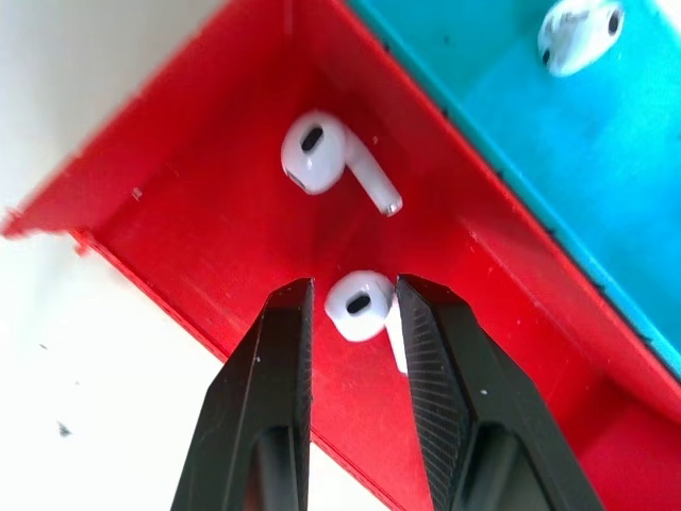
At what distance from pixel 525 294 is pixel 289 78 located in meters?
0.097

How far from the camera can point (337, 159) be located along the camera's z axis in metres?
0.110

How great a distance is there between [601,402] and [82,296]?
0.167 metres

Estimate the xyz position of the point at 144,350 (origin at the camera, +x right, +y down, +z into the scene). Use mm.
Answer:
(-56, 28, 122)

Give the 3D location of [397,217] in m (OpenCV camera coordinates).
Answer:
(0.019, -0.011, 0.125)

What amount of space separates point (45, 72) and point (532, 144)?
14.0cm

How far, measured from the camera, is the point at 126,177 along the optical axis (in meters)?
0.103

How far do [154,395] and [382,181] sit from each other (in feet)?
0.301

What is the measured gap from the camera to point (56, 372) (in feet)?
0.394

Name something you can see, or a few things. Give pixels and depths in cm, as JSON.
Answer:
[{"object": "red tray", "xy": [193, 224], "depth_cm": 11.9}, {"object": "blue tray", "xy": [511, 118], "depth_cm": 12.5}]

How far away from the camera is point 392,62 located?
0.080 metres

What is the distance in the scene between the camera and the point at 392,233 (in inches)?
4.95

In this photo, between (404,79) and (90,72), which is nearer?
(404,79)

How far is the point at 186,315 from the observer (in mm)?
121

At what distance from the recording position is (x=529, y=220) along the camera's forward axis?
0.087 metres

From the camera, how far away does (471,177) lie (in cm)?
9.3

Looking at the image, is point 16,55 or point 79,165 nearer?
point 79,165
